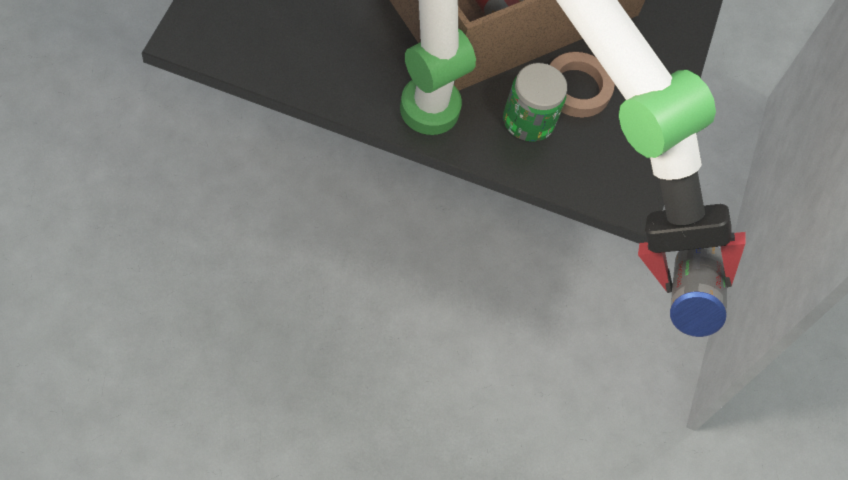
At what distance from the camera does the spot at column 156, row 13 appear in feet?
8.5 ft

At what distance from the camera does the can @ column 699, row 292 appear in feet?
4.3 ft

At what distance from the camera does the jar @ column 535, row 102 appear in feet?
5.6 ft

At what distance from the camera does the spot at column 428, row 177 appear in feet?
8.1 ft

